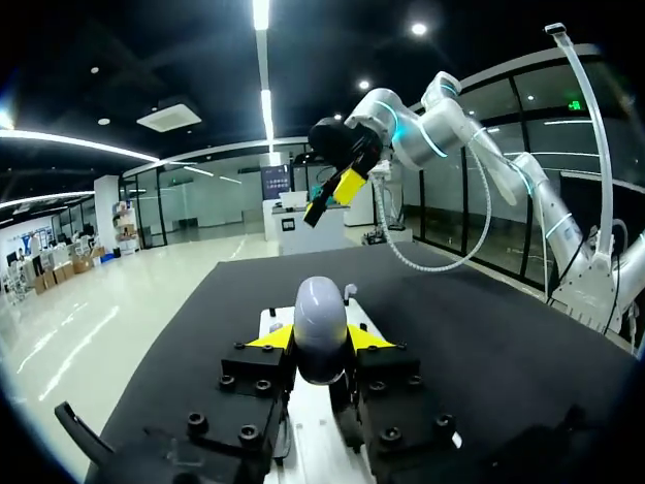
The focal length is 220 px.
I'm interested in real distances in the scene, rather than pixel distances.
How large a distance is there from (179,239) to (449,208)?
5.483m

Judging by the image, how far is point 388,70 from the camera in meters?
2.126

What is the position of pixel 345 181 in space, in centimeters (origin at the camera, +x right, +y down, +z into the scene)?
(2.7, -7.3, 25.2)

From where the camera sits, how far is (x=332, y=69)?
2.175 m

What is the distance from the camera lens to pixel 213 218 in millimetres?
4480

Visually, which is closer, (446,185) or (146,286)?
(146,286)

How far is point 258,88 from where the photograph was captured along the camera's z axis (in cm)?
242.9

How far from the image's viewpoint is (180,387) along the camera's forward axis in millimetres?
172

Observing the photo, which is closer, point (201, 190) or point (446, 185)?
point (446, 185)

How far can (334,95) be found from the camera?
114.71 inches

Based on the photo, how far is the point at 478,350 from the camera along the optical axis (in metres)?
0.193

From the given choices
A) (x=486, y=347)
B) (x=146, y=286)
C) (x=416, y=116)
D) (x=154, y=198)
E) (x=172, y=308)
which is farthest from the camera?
(x=154, y=198)

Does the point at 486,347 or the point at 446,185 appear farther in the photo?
the point at 446,185

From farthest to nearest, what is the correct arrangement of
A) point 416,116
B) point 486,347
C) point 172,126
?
1. point 172,126
2. point 416,116
3. point 486,347

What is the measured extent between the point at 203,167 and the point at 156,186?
54.37 inches

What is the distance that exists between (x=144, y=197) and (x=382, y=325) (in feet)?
19.670

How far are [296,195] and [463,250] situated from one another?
2466mm

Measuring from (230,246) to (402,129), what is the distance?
13.016ft

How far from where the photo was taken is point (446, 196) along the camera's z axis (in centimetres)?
284.6

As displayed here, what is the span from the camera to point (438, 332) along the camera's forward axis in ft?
0.826

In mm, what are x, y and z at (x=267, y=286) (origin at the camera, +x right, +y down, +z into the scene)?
(-127, 103, 488)

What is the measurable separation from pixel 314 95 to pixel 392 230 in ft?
8.030

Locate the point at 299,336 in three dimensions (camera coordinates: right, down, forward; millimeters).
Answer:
(-10, 42, 90)
